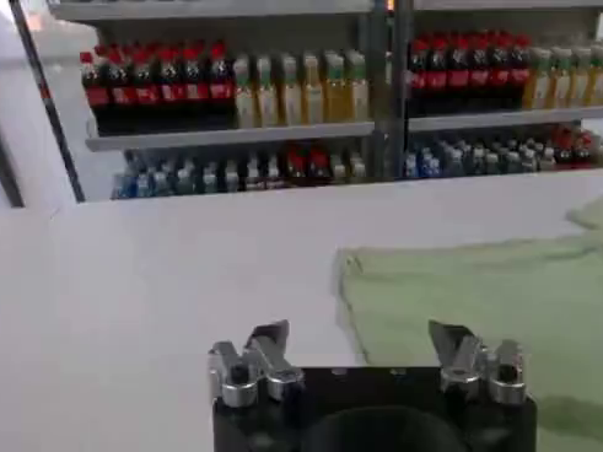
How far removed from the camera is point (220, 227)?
1.776 feet

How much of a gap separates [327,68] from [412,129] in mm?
337

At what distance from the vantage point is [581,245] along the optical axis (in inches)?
17.48

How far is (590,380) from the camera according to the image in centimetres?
28.1

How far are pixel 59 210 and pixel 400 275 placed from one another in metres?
0.505

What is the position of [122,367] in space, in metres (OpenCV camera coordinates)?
(-0.141, 0.112, 0.331)

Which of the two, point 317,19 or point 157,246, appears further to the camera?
point 317,19

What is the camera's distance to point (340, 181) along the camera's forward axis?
1.386 meters

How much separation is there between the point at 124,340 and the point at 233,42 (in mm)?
1320

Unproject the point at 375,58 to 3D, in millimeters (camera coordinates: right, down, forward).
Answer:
(229, -517, 1239)

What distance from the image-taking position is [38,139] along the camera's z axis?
1.852 metres

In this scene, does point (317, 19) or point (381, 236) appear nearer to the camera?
point (381, 236)

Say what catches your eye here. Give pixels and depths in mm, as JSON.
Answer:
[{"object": "shirt", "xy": [556, 307], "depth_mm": 354}, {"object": "table", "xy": [128, 296], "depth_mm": 417}]

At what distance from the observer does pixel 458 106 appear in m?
1.338

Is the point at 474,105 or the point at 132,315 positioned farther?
the point at 474,105

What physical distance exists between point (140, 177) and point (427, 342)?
1268 mm

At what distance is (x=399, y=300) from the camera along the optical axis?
0.383m

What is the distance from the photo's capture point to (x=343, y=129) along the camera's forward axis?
1.295 meters
